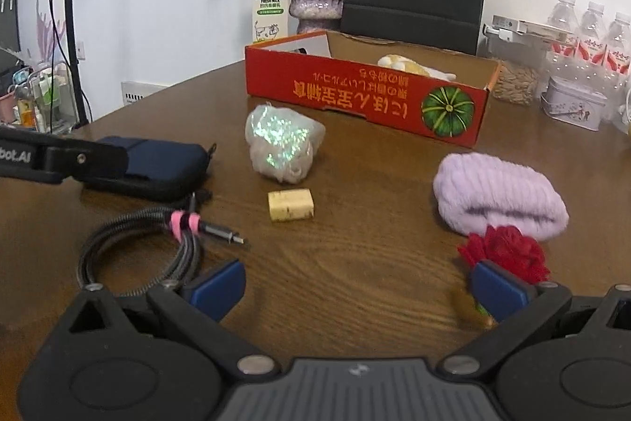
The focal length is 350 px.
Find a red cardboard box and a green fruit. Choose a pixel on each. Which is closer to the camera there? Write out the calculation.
Red cardboard box: pixel (331, 71), depth ≈ 40.1 cm
Green fruit: pixel (446, 107), depth ≈ 36.4 cm
Comparison: 36.4 < 40.1
Closer: green fruit
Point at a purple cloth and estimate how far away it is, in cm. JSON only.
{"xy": [480, 190], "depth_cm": 22.6}
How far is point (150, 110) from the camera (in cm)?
41.8
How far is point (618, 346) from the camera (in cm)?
5.1
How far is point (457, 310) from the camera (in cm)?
18.6
